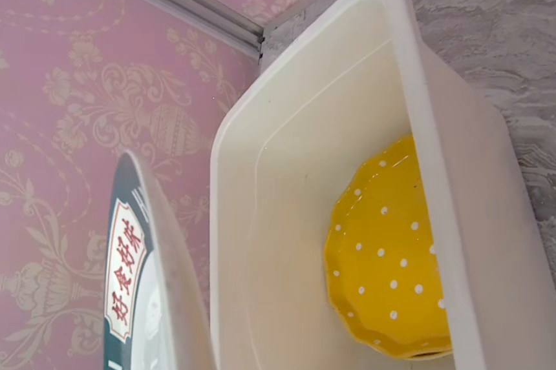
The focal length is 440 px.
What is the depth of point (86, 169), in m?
0.671
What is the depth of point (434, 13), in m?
0.471
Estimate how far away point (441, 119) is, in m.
0.247
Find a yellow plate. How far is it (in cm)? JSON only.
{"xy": [386, 294], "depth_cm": 42.2}
